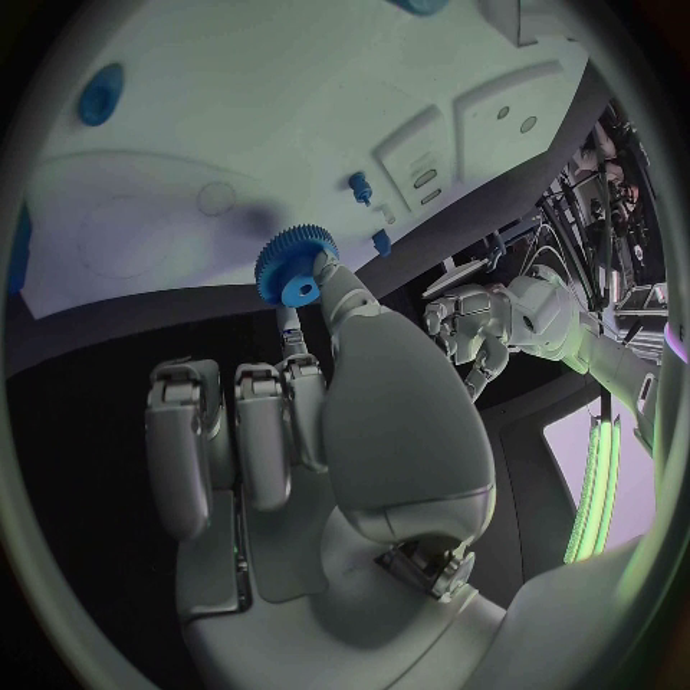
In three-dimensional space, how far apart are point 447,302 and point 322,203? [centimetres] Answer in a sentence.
A string stretched from point 447,302 to point 322,203 would measure 18.4 cm.
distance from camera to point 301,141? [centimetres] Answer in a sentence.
The z-distance from the camera to point 301,141 is 8.6 cm.
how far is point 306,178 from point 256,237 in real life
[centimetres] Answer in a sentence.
As the crow flies, point 256,237 to point 306,178 is 5.9 cm.
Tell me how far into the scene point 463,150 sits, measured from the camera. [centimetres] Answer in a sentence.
Point 463,150 is at a depth of 11.6 cm.
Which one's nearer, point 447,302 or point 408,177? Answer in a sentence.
Looking at point 447,302 and point 408,177, what sits nearer the lens is point 408,177.
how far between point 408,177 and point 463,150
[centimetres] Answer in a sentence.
The segment joining point 408,177 and point 463,150 has a length of 5.7 cm.
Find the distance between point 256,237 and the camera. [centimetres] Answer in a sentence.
From where the picture was taken, point 256,237 is about 14.5 cm away.
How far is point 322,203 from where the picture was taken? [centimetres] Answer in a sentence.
The range from the camera to point 322,203 is 14.5 cm.
